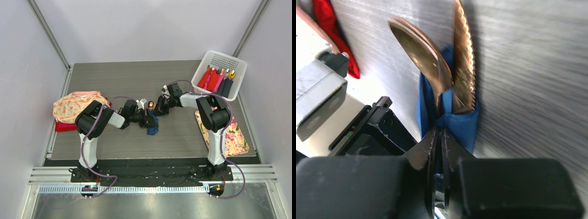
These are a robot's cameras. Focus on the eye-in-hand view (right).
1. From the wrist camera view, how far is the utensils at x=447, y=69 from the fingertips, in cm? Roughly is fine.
Close to 7 centimetres.
